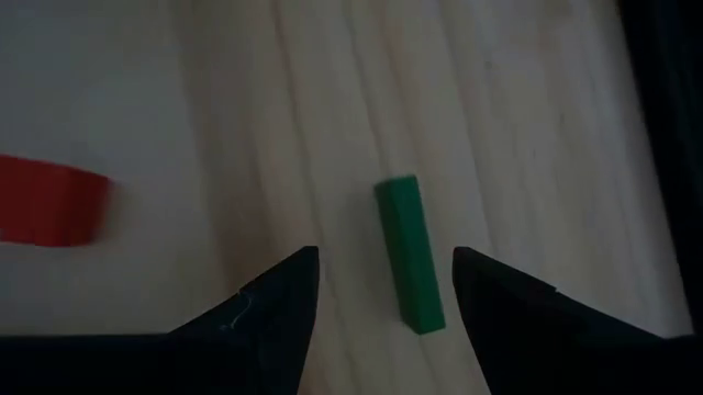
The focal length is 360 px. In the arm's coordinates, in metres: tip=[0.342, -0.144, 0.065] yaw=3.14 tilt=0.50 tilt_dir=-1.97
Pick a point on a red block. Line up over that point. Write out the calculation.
Red block: pixel (49, 214)
Going straight down, the gripper lands at: (346, 249)
Error right in the picture ≈ -0.114 m
Error up in the picture ≈ 0.014 m
Picture right, in the arm's axes = (cos(yaw), sin(yaw)) = (cos(3.14), sin(3.14)) = (-1.000, 0.002)
Picture up, in the arm's axes = (-sin(yaw), cos(yaw)) = (-0.002, -1.000)
Move = error right · picture right + error up · picture up = -0.114 · (-1.000, 0.002) + 0.014 · (-0.002, -1.000) = (0.114, -0.014) m
New position = tip + move = (0.342, -0.144) + (0.114, -0.014) = (0.456, -0.158) m
Length of the move = √(0.114² + (-0.014)²) = 0.115 m
Lined up to begin with (within 0.02 m)? 0.115 ≥ 0.02, so no
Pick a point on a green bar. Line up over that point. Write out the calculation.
Green bar: pixel (409, 255)
Going straight down, the gripper lands at: (346, 249)
Error right in the picture ≈ 0.025 m
Error up in the picture ≈ -0.002 m
Picture right, in the arm's axes = (cos(yaw), sin(yaw)) = (cos(3.14), sin(3.14)) = (-1.000, 0.002)
Picture up, in the arm's axes = (-sin(yaw), cos(yaw)) = (-0.002, -1.000)
Move = error right · picture right + error up · picture up = 0.025 · (-1.000, 0.002) + (-0.002) · (-0.002, -1.000) = (-0.025, 0.002) m
New position = tip + move = (0.342, -0.144) + (-0.025, 0.002) = (0.317, -0.142) m
Length of the move = √((-0.025)² + 0.002²) = 0.025 m
Lined up to begin with (within 0.02 m)? 0.025 ≥ 0.02, so no
